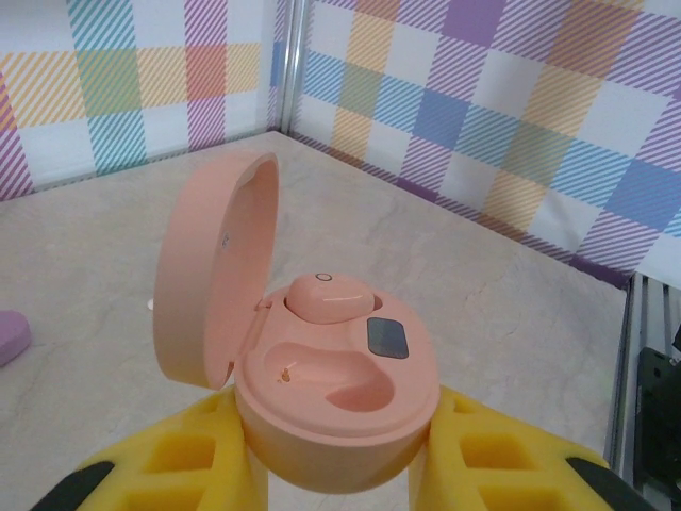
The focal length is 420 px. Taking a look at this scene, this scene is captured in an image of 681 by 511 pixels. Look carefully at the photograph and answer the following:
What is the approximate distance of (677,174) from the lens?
23.52 inches

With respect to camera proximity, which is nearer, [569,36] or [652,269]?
[569,36]

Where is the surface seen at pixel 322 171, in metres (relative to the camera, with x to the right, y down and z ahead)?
(-0.021, -0.156, 0.766)

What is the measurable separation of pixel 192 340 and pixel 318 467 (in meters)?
0.029

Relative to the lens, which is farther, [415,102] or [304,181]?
[415,102]

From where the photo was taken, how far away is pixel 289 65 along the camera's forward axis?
2.813 feet

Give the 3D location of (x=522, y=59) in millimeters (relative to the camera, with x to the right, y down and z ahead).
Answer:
(296, -311, 650)

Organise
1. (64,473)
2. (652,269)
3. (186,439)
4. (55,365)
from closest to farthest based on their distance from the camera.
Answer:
(186,439) < (64,473) < (55,365) < (652,269)

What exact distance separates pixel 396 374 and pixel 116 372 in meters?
0.353

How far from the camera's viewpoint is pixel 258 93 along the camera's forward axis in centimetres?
84.8

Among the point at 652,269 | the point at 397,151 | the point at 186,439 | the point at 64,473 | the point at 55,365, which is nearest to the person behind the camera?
the point at 186,439

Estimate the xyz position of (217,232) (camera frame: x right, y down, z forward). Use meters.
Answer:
(-0.017, -0.004, 0.060)

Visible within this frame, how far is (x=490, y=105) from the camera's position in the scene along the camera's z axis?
0.703 m

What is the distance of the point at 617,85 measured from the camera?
0.597 m

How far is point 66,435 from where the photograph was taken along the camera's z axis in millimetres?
307

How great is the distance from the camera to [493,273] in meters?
0.595

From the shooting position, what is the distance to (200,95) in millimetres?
730

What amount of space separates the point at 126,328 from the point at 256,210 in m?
0.357

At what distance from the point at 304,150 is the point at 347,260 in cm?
36.0

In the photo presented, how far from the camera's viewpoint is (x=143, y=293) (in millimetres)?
438

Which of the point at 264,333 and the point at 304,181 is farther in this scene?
the point at 304,181

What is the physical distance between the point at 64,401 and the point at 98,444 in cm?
5.0

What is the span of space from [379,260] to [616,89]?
1.404ft
